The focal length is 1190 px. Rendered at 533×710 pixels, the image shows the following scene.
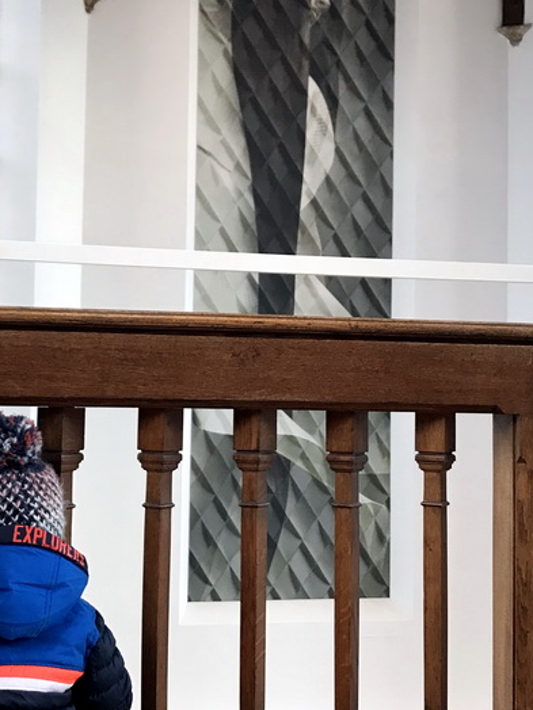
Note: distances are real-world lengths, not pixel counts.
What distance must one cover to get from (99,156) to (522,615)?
3.99 m

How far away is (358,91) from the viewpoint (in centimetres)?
600

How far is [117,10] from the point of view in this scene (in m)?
5.46

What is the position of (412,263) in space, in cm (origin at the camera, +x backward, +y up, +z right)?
(-173, 13, 21)

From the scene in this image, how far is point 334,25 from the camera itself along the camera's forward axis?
599cm

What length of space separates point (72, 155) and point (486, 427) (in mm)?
2337

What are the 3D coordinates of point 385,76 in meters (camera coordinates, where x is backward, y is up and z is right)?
(-6.04, 1.40, 0.60)

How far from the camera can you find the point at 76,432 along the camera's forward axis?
168cm

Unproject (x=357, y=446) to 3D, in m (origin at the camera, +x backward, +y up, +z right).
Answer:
(-1.78, -0.14, 0.14)

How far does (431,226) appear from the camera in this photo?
19.2ft

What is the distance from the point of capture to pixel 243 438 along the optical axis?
1738 millimetres

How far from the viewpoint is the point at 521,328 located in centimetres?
183

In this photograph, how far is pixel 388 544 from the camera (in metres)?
5.93

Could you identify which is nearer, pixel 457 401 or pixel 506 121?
pixel 457 401

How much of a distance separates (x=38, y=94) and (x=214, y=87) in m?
0.98

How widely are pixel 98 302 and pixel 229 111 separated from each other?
120cm

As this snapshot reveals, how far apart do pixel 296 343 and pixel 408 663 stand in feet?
14.0

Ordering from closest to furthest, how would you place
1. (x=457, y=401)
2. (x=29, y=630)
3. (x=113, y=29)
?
(x=29, y=630) → (x=457, y=401) → (x=113, y=29)

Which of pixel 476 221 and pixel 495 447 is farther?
pixel 476 221

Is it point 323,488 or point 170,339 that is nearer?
point 170,339

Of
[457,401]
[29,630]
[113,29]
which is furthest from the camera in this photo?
[113,29]

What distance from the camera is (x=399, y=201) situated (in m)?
5.94

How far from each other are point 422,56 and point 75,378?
183 inches
